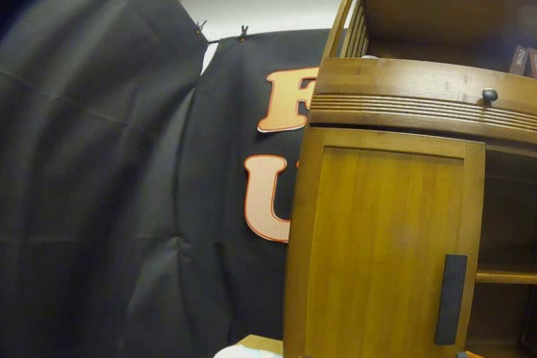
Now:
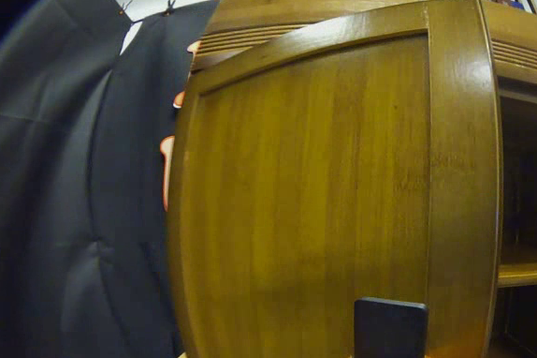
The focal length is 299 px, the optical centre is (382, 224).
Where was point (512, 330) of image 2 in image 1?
[528, 337]
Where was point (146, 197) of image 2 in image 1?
[226, 205]
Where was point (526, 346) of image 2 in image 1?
out of view
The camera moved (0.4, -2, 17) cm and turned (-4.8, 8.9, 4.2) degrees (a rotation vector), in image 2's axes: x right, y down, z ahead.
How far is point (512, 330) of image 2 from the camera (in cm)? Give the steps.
In image 1: (528, 337)
Lens distortion: too large to triangulate
Depth ≈ 63.8 cm
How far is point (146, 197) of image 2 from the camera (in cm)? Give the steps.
In image 1: (226, 205)
Lens distortion: too large to triangulate
Depth ≈ 69.5 cm
